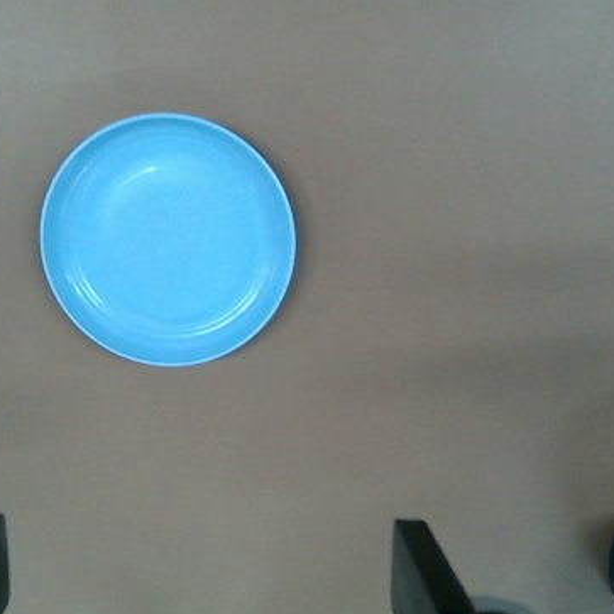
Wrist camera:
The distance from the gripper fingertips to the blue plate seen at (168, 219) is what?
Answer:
roughly 15.1 inches
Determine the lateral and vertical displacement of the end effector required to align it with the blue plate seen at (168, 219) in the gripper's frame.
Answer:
2.0 inches to the left, 3.1 inches up
